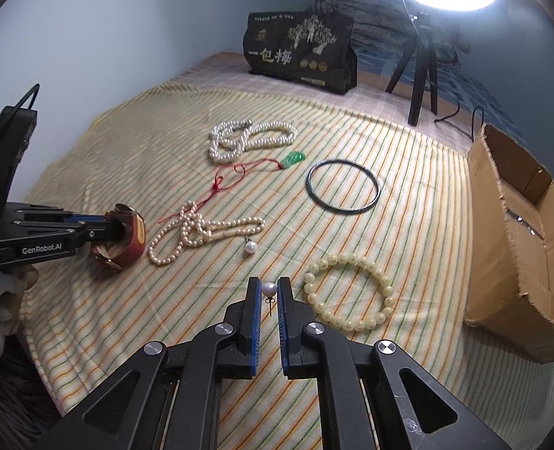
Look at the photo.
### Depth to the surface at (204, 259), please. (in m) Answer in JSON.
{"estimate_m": 0.169}

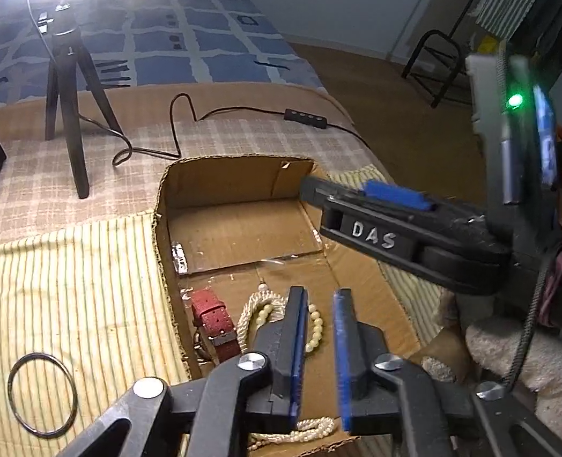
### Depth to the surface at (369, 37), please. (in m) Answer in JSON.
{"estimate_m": 1.733}

